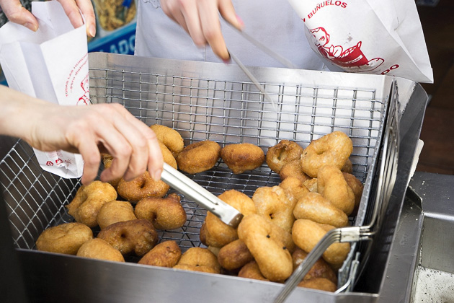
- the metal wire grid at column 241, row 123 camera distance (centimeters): 114
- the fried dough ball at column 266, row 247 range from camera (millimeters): 813
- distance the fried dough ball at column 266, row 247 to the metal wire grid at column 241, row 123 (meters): 0.37
